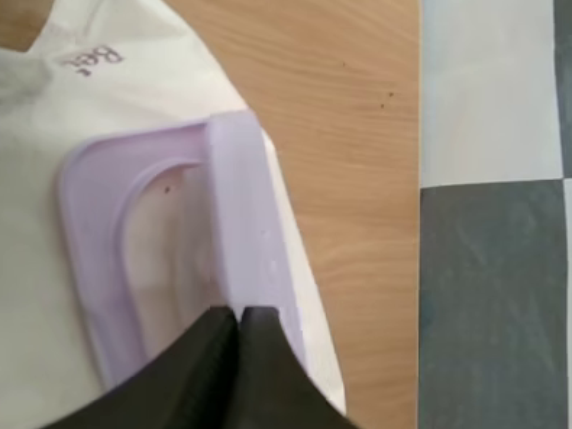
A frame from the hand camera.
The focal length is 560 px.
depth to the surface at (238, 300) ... 11.3 centimetres
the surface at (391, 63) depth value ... 33.3 centimetres
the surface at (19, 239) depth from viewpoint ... 13.9 centimetres
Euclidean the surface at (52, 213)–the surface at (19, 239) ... 1.1 centimetres
